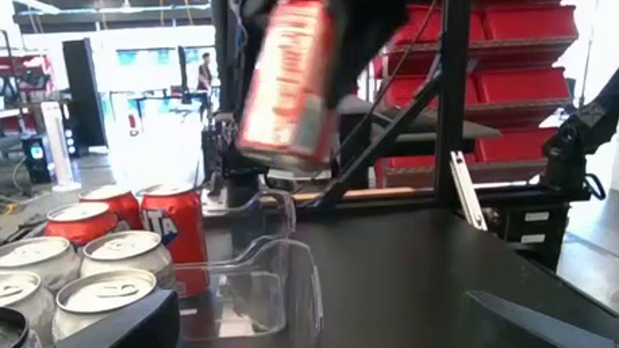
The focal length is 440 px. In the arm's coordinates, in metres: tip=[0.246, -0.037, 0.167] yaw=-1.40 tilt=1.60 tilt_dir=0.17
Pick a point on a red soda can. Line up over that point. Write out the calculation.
Red soda can: at (80, 221)
Going straight down, the gripper lands: below the image
Error right in the image: about -0.206 m
Error up in the image: about 0.280 m
Image right, in the arm's axes = (cos(yaw), sin(yaw)) = (cos(-1.40), sin(-1.40)) = (0.170, -0.985)
Image up, in the arm's axes = (-sin(yaw), cos(yaw)) = (0.985, 0.170)
Move = error right * image right + error up * image up = -0.206 * (0.170, -0.985) + 0.280 * (0.985, 0.170) = (0.241, 0.251) m
Target = tip + move = (0.246, -0.037) + (0.241, 0.251) = (0.487, 0.214) m
Length of the move = sqrt(0.241^2 + 0.251^2) = 0.348 m
Lined up to begin with (within 0.02 m)? 0.348 >= 0.02, so no
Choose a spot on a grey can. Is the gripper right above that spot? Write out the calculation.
Grey can: at (14, 291)
Going straight down, the gripper lands: below the image
Error right in the image: about -0.177 m
Error up in the image: about 0.133 m
Image right, in the arm's axes = (cos(yaw), sin(yaw)) = (cos(-1.40), sin(-1.40)) = (0.170, -0.985)
Image up, in the arm's axes = (-sin(yaw), cos(yaw)) = (0.985, 0.170)
Move = error right * image right + error up * image up = -0.177 * (0.170, -0.985) + 0.133 * (0.985, 0.170) = (0.101, 0.197) m
Target = tip + move = (0.246, -0.037) + (0.101, 0.197) = (0.347, 0.160) m
Length of the move = sqrt(0.101^2 + 0.197^2) = 0.221 m
Lined up (within 0.02 m)? 0.221 >= 0.02, so no
